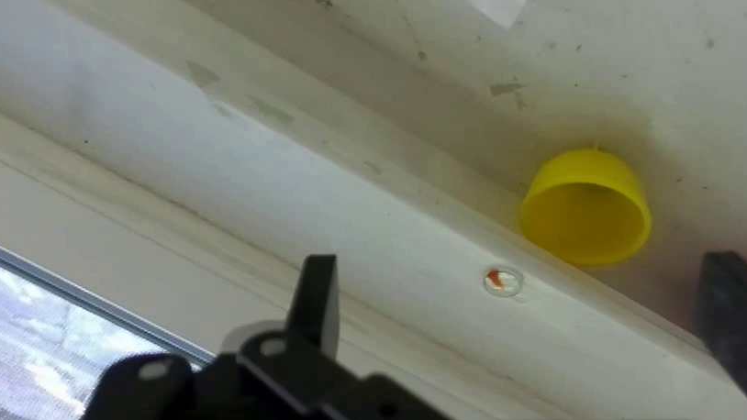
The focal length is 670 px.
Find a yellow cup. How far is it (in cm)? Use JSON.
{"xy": [586, 210], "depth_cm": 33.4}
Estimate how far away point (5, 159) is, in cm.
30.1
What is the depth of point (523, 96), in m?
0.313
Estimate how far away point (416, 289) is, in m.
0.319
